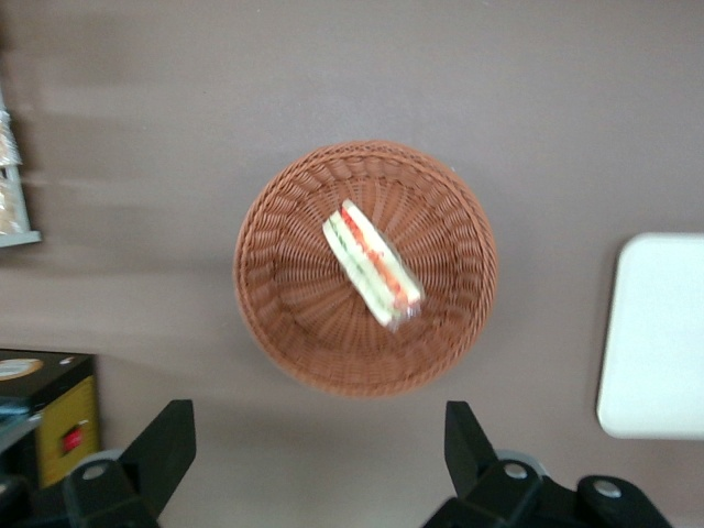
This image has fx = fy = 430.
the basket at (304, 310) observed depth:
53.2 cm
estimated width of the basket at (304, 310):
29.3 cm
